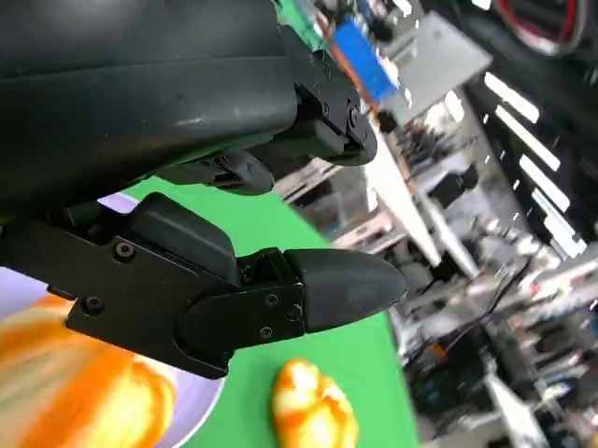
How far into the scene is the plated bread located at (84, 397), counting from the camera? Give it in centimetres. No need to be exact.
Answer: About 17 cm from the camera.
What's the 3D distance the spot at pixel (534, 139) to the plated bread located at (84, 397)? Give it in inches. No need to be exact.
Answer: They're about 246 in apart.
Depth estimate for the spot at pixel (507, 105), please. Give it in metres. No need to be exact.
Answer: I'd estimate 5.36 m.
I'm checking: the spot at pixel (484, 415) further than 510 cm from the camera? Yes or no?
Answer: No.
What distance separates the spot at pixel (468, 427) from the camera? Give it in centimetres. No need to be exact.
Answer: Estimated at 231 cm.
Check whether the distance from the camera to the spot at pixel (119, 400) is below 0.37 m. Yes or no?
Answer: Yes.
